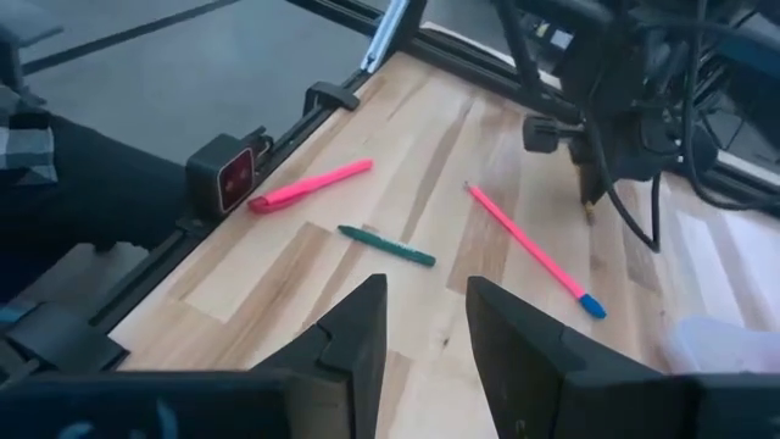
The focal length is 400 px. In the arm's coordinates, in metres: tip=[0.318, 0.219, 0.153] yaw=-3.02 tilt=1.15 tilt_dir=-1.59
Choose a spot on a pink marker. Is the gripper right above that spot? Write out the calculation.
Pink marker: pixel (290, 194)
Where the gripper would land: below the picture
Error right in the picture ≈ -0.052 m
Error up in the picture ≈ 0.194 m
Picture right, in the arm's axes = (cos(yaw), sin(yaw)) = (cos(-3.02), sin(-3.02)) = (-0.993, -0.121)
Picture up, in the arm's axes = (-sin(yaw), cos(yaw)) = (0.121, -0.993)
Move = error right × picture right + error up × picture up = -0.052 × (-0.993, -0.121) + 0.194 × (0.121, -0.993) = (0.075, -0.186) m
Goal = tip + move = (0.318, 0.219) + (0.075, -0.186) = (0.393, 0.033) m
Distance to move = √(0.075² + (-0.186)²) = 0.201 m
Lined up (within 0.02 m)? 0.201 ≥ 0.02, so no
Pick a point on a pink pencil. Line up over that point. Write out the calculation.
Pink pencil: pixel (586, 299)
Where the gripper would land: below the picture
Error right in the picture ≈ 0.226 m
Error up in the picture ≈ 0.138 m
Picture right, in the arm's axes = (cos(yaw), sin(yaw)) = (cos(-3.02), sin(-3.02)) = (-0.993, -0.121)
Picture up, in the arm's axes = (-sin(yaw), cos(yaw)) = (0.121, -0.993)
Move = error right × picture right + error up × picture up = 0.226 × (-0.993, -0.121) + 0.138 × (0.121, -0.993) = (-0.208, -0.164) m
Goal = tip + move = (0.318, 0.219) + (-0.208, -0.164) = (0.110, 0.055) m
Distance to move = √((-0.208)² + (-0.164)²) = 0.265 m
Lined up to begin with (within 0.02 m)? 0.265 ≥ 0.02, so no
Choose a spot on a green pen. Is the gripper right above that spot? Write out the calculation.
Green pen: pixel (354, 232)
Where the gripper would land: below the picture
Error right in the picture ≈ 0.006 m
Error up in the picture ≈ 0.168 m
Picture right, in the arm's axes = (cos(yaw), sin(yaw)) = (cos(-3.02), sin(-3.02)) = (-0.993, -0.121)
Picture up, in the arm's axes = (-sin(yaw), cos(yaw)) = (0.121, -0.993)
Move = error right × picture right + error up × picture up = 0.006 × (-0.993, -0.121) + 0.168 × (0.121, -0.993) = (0.014, -0.168) m
Goal = tip + move = (0.318, 0.219) + (0.014, -0.168) = (0.332, 0.051) m
Distance to move = √(0.014² + (-0.168)²) = 0.169 m
Lined up (within 0.02 m)? 0.169 ≥ 0.02, so no
